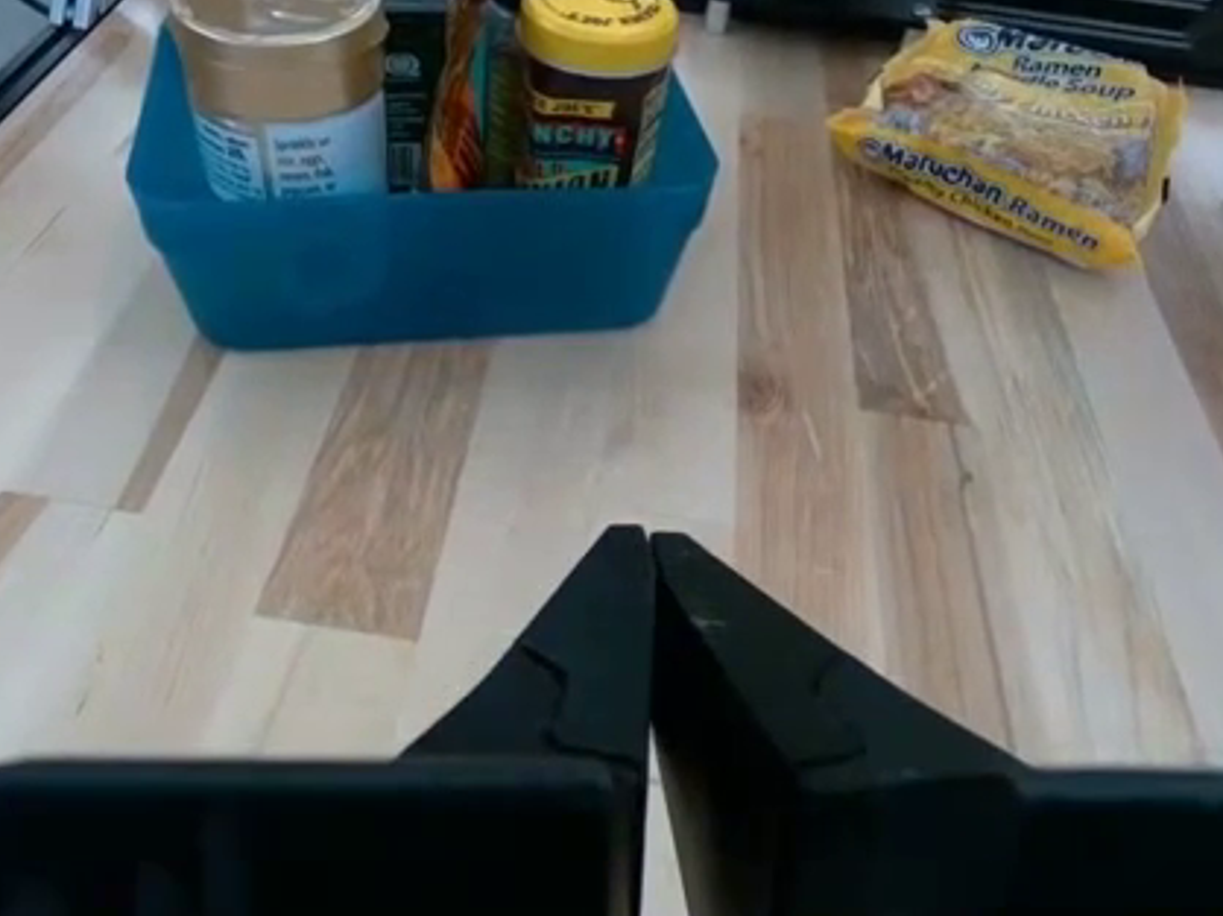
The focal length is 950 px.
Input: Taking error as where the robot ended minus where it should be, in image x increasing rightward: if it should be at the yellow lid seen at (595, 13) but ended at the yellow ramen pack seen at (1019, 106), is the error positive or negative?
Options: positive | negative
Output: positive
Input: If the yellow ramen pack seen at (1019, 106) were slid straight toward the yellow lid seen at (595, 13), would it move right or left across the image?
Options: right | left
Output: left
